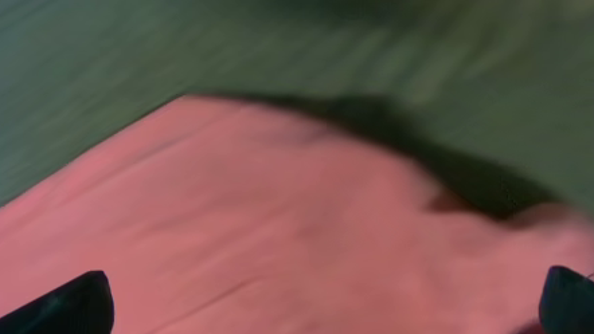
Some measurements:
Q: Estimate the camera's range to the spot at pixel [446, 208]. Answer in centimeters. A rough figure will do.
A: 26 cm
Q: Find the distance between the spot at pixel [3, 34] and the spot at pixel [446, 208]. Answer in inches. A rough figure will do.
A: 13 in
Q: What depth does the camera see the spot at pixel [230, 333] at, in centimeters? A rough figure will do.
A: 28 cm
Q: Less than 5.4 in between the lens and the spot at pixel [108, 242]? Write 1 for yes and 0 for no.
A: 0
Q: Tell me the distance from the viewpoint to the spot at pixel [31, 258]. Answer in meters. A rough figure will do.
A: 0.31 m
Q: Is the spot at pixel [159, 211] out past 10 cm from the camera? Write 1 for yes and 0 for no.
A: 1
